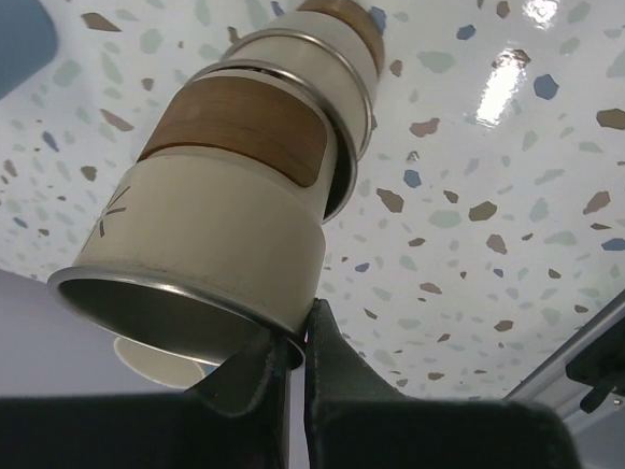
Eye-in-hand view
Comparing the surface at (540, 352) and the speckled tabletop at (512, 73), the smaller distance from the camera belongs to the speckled tabletop at (512, 73).
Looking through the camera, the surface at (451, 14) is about 22.3 centimeters away.
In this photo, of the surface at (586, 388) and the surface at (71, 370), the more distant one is the surface at (71, 370).
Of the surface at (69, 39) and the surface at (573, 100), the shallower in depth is the surface at (573, 100).
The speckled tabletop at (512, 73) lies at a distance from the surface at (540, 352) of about 27.7 centimeters.
